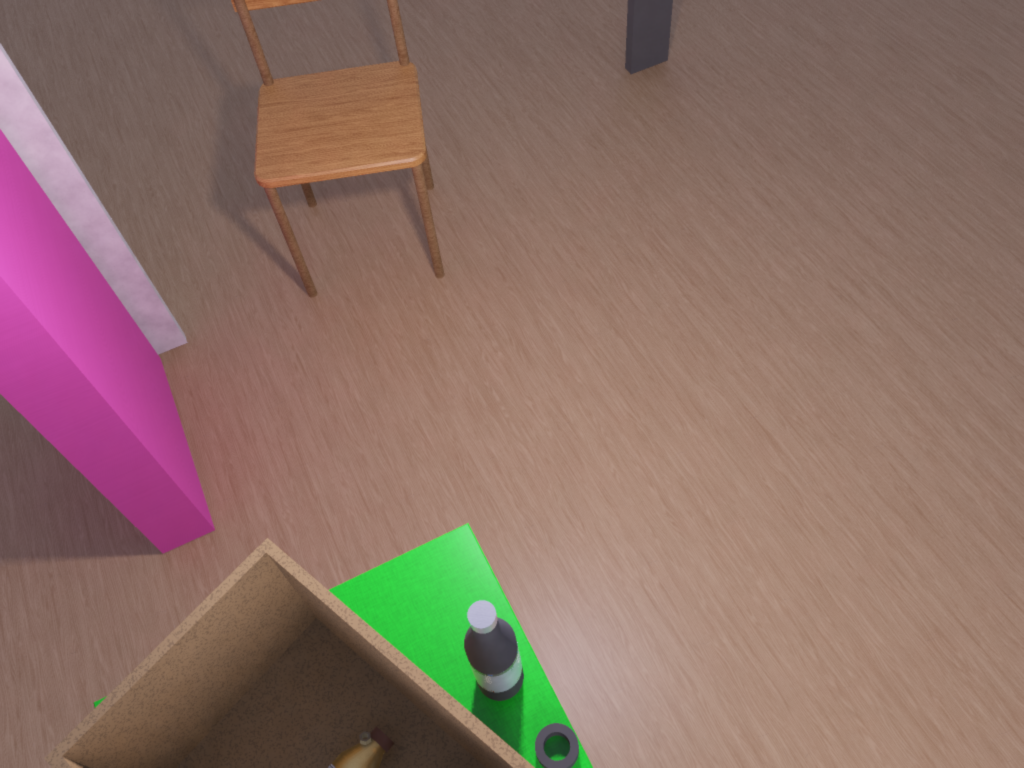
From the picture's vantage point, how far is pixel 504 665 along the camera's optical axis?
0.97 metres

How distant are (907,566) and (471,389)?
114.3cm

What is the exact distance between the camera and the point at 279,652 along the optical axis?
1.12 metres

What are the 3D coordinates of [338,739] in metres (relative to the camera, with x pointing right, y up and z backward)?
(-0.213, -0.437, -1.064)

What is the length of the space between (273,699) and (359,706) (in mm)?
112

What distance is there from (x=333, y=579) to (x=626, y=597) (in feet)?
2.26

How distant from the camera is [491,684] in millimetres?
1017

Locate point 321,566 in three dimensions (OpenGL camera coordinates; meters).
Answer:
(-0.456, -0.437, -2.071)

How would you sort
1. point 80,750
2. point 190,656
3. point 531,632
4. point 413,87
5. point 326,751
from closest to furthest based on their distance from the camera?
1. point 80,750
2. point 190,656
3. point 326,751
4. point 531,632
5. point 413,87

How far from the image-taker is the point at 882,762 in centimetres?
174.3

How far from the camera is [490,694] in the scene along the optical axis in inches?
41.72

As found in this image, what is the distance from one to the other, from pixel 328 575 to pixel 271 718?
98.3cm

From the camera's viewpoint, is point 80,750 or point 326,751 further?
point 326,751

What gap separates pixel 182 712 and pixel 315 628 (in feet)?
0.64

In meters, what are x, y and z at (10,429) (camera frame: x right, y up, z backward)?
(-1.371, -0.124, -2.364)

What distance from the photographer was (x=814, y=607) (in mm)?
1929

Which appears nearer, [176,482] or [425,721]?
[425,721]

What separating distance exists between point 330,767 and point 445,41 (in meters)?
2.80

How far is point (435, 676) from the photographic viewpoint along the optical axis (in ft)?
3.61

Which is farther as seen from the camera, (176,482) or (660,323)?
(660,323)

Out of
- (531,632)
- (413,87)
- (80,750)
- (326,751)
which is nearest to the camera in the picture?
(80,750)

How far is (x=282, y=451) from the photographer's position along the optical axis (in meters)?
2.26

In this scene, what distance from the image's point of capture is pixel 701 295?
96.47 inches
